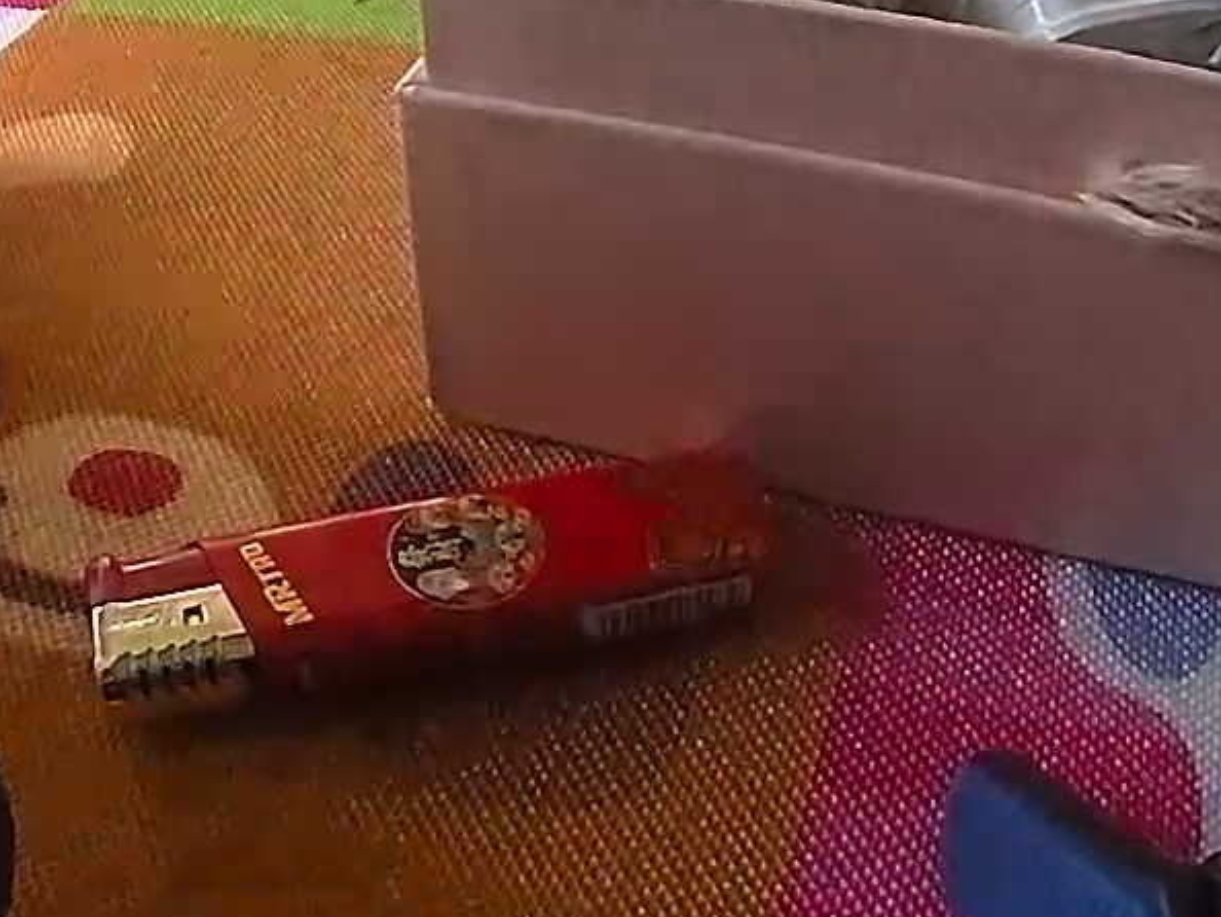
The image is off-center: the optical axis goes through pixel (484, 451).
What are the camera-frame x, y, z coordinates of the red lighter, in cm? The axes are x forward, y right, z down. [17.6, 1.6, 1.6]
